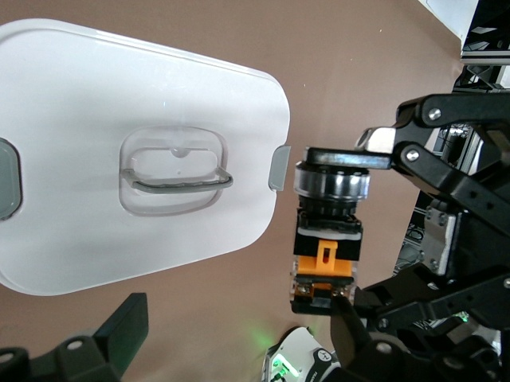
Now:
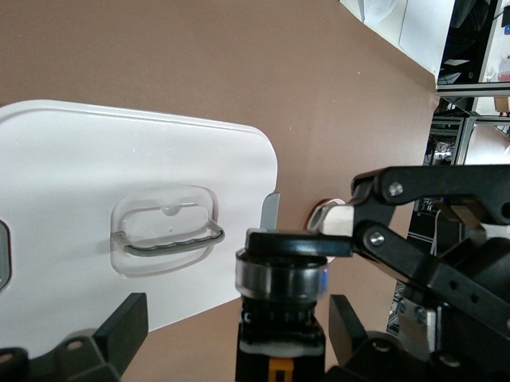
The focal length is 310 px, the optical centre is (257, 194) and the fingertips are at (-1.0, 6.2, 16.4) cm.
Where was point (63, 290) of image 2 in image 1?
[72, 220]
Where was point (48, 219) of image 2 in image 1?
[57, 148]
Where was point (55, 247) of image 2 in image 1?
[64, 178]
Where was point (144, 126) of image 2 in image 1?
[156, 60]
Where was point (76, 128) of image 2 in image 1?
[85, 54]
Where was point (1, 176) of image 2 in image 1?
[9, 97]
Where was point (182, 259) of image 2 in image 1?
[190, 203]
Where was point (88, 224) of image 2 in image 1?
[96, 158]
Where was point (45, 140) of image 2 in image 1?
[52, 63]
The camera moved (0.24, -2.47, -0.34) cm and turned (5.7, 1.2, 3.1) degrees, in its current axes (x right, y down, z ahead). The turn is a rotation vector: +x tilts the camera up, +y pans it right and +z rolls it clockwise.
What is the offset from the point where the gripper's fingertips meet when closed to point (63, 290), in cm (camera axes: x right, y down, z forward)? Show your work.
In image 1: (72, 220)
Lens distortion: small
Without the rotation = (72, 220) rotated by (-5.7, -1.2, -3.1) degrees = (63, 262)
Parallax in y = 262 − 290 = -28 px
Pixels from centre = 262 − 194 = 68 px
Depth = (focal length × move down − pixels from centre × move ahead) ÷ parallax = (310 × (-2.47) − 68 × (-0.34)) ÷ (-28) = (-765.7 − (-23.12)) ÷ (-28) = -742.58 ÷ (-28) = 26.5 cm
Right of the camera ≈ -16.8 cm
Down from the camera ≈ 8.3 cm
Offset = (right, down, depth) − fingertips = (-16.8, 8.3, 26.5) − (-1.0, 6.2, 16.4) = (-15.8, 2.1, 10.1) cm
Between the fingers? no
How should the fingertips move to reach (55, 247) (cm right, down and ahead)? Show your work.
In image 1: (64, 178)
Lens distortion: small, but the parallax is too slight for a reliable depth
Depth ≈ 25.7 cm
Right of the camera ≈ -17.0 cm
Down from the camera ≈ 4.5 cm
Offset = (right, down, depth) − fingertips = (-17.0, 4.5, 25.7) − (-1.0, 6.2, 16.4) = (-16.0, -1.7, 9.3) cm
Between the fingers? no
